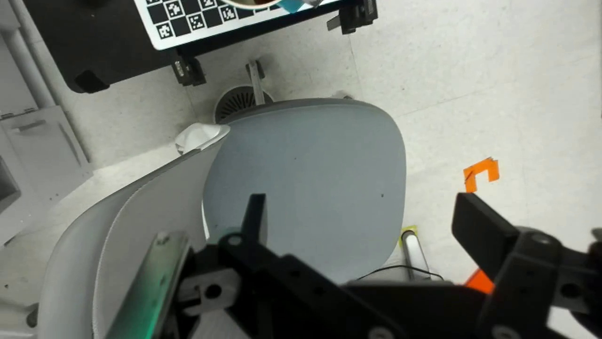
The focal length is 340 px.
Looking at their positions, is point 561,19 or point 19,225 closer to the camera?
point 19,225

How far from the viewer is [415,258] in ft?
4.92

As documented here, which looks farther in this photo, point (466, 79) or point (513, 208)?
point (513, 208)

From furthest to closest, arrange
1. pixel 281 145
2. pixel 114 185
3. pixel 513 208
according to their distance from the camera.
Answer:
1. pixel 513 208
2. pixel 114 185
3. pixel 281 145

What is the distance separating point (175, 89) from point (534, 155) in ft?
4.85

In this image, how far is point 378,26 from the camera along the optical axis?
1.24 meters

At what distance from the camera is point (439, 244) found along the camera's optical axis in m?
1.55

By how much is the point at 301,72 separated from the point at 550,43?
970mm

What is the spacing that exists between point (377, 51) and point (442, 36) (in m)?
0.25

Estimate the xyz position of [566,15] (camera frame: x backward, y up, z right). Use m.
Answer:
(-1.305, 0.582, 1.006)

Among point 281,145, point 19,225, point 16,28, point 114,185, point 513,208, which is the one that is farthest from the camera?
point 513,208

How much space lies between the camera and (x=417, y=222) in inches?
59.10

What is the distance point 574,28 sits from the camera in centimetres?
132.4

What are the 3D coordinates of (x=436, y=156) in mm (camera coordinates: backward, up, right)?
(-1414, 55, 559)

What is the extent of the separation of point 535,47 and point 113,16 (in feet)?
4.82

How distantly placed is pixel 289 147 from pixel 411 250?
0.98 m

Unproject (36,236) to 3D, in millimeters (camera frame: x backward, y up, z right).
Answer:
(-1308, -255, -997)

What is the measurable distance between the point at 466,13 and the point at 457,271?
3.630ft

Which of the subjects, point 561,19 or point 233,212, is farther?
point 561,19

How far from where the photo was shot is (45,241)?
131.9 cm

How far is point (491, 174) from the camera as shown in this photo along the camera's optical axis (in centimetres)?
147.3

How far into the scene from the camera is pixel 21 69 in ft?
3.38

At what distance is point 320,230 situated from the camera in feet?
2.73
